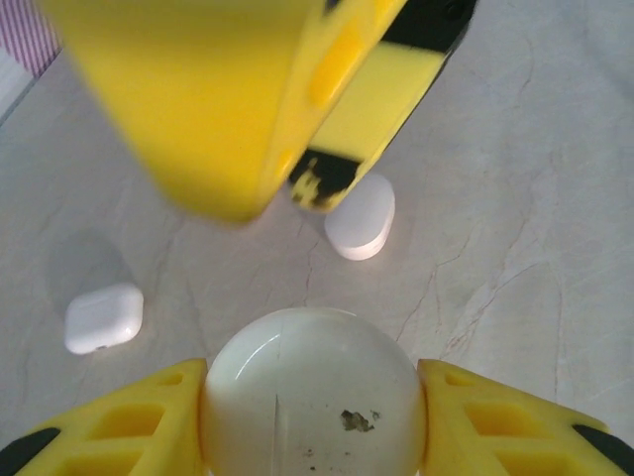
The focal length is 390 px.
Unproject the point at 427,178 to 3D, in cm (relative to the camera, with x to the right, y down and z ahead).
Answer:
(8.3, -4.3, 27.9)

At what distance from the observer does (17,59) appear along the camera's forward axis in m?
0.519

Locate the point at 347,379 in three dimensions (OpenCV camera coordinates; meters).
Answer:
(0.007, 0.026, 0.072)

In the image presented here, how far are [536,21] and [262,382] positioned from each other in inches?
15.17

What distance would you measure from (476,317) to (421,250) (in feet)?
0.177

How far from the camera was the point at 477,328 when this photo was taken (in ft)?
0.727

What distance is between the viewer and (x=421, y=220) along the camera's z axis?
0.265m

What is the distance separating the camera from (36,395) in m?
0.280

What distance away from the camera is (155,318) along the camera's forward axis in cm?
28.4

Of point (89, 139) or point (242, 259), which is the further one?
point (89, 139)

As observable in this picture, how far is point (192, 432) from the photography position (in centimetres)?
7.1

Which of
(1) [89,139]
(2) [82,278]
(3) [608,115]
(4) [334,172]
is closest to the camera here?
(4) [334,172]

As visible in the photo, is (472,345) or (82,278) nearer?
(472,345)

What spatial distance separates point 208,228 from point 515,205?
0.224m

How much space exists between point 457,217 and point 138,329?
235mm

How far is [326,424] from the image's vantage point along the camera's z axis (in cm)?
7.0

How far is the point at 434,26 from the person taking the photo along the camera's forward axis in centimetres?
11.8

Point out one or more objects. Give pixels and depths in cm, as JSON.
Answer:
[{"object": "white charging case", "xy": [312, 397], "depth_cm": 7.1}]
